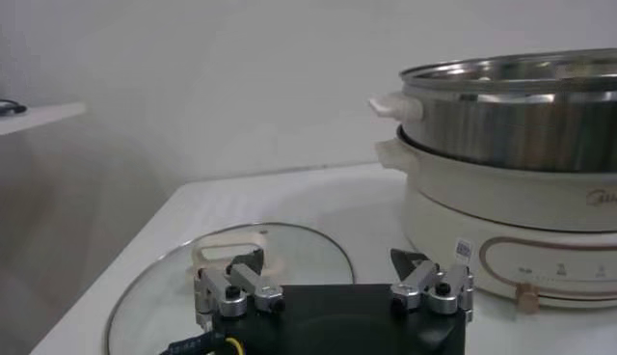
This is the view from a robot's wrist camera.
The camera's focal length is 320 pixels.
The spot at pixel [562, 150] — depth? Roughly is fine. 25 cm
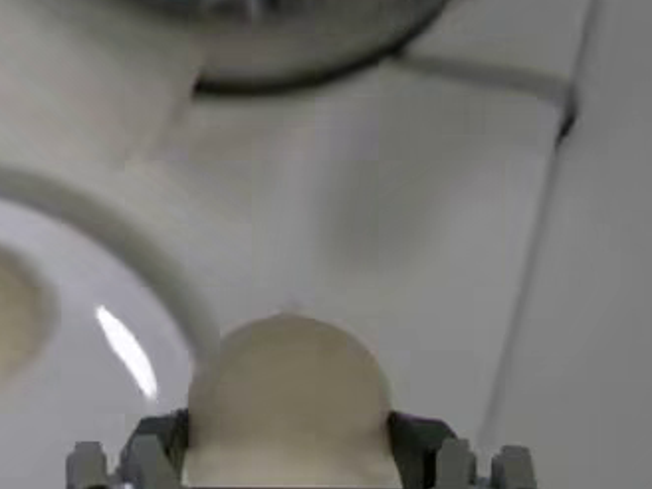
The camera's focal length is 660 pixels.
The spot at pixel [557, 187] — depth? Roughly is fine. 51 cm
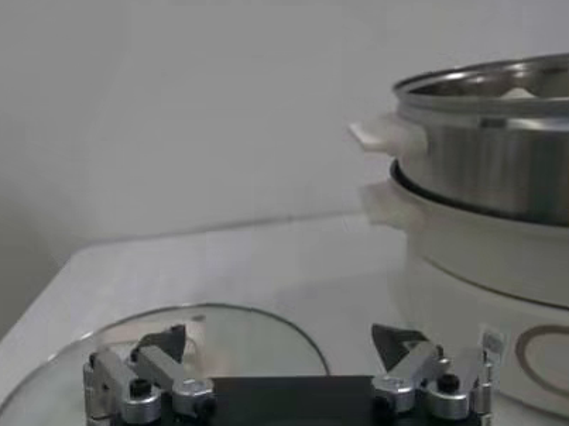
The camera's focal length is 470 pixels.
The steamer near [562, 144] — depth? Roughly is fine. 27 cm
